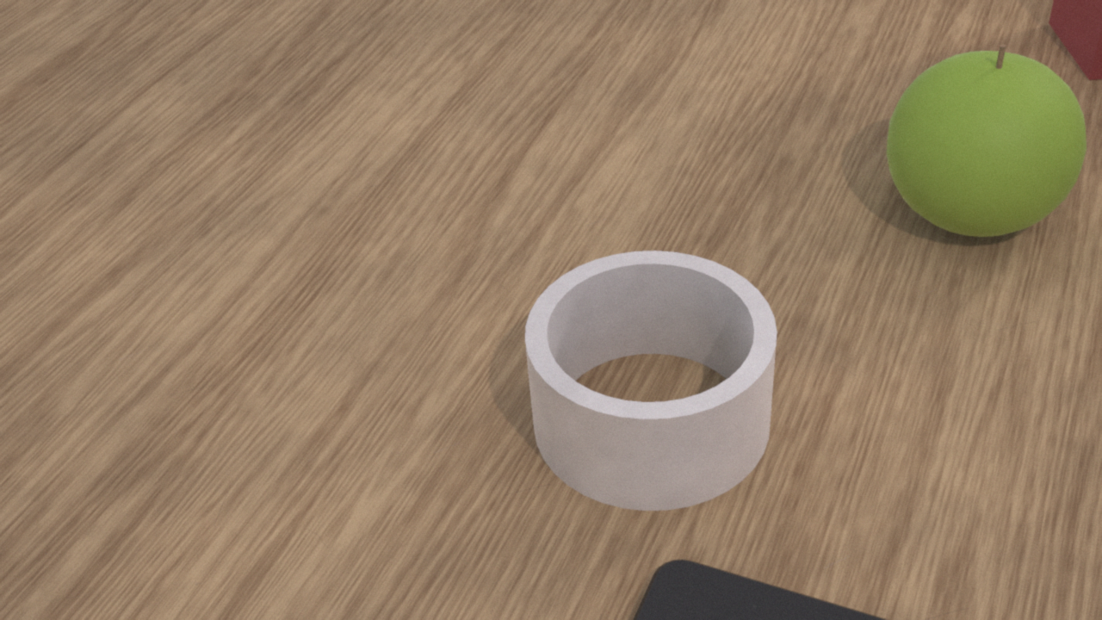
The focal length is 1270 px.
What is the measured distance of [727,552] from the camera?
449 millimetres

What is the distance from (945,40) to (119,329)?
0.460 m

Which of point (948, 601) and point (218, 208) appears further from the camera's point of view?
point (218, 208)

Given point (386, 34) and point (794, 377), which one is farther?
point (386, 34)

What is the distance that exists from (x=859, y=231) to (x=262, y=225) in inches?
11.10

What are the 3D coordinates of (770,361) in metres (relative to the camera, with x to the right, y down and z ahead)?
(0.078, 0.018, 0.452)

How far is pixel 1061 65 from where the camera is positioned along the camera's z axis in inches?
26.67

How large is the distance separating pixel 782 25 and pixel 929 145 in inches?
8.52

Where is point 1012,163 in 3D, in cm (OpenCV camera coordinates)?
(18.9, -6.0, 52.2)

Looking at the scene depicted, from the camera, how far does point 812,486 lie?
470 millimetres

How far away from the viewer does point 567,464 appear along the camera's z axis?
0.469 meters

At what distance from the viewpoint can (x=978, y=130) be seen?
0.523 metres

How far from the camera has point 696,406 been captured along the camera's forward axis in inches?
17.21

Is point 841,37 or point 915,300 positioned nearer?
point 915,300

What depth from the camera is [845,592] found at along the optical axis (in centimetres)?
43.3

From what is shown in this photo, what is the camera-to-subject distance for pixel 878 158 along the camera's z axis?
624mm

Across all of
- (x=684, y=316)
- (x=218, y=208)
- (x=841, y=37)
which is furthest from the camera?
(x=841, y=37)

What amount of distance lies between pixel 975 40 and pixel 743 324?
31.2 cm

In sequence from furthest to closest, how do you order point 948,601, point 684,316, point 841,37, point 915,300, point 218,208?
point 841,37
point 218,208
point 915,300
point 684,316
point 948,601

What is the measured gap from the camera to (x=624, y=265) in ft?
1.631

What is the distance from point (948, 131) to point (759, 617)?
0.750 feet

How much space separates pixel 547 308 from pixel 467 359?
66mm

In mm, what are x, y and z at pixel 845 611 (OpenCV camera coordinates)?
(96, 99, 418)
